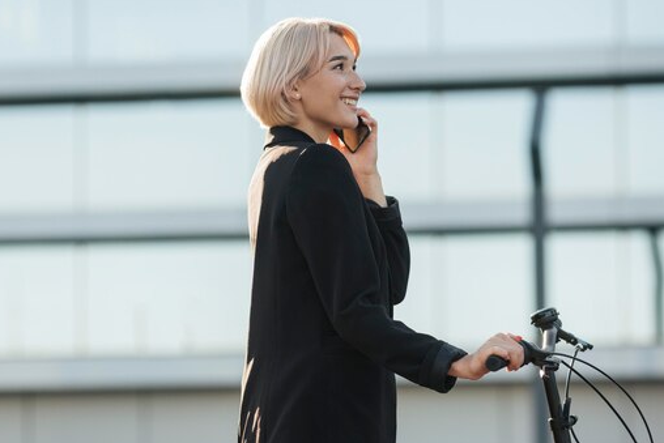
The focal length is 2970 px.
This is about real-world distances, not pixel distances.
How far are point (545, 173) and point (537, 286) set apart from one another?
561 millimetres

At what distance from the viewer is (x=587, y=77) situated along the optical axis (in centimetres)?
1993

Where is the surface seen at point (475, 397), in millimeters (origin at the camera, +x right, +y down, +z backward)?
(953, 1175, -19741)

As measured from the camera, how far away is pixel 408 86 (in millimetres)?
20311

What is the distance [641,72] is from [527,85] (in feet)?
2.56

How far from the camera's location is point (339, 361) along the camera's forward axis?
15.3 ft

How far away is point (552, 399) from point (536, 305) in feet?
29.9

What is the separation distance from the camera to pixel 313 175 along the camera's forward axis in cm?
468

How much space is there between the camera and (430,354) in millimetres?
4604

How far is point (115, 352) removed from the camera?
20902mm

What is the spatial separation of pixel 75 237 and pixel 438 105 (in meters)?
2.82

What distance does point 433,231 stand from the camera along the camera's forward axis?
2026 cm

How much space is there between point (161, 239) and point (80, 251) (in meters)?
0.66

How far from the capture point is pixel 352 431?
4.66 metres

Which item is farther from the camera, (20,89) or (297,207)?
(20,89)

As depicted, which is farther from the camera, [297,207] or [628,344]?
[628,344]

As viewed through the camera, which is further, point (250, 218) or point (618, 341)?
point (618, 341)

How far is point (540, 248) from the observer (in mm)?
14812

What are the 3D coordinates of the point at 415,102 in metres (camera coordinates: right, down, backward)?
(0.57, -0.82, -20.45)

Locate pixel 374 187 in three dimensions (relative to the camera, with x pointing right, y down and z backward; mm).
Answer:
(78, -62, -5433)

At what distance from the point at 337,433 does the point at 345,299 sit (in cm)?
23
